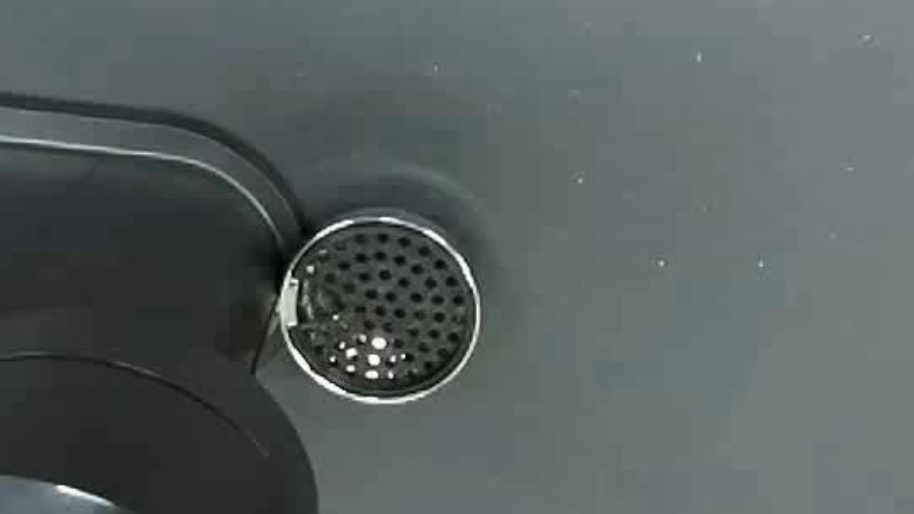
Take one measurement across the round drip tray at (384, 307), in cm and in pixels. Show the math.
Actual span: about 8.6 cm
Opposite edges: (381, 216), (381, 399)
Span in the image = 399 - 216 = 183 px
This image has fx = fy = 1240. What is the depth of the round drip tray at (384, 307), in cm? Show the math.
Distance from the camera = focal length * actual span / span in the image = 1240 * 8.6 / 183 = 58.3 cm
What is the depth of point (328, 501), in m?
0.623
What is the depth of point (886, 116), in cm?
52.6
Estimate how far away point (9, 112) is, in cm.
53.6
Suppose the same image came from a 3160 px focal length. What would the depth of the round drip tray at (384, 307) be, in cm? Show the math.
Distance from the camera = focal length * actual span / span in the image = 3160 * 8.6 / 183 = 148.5 cm
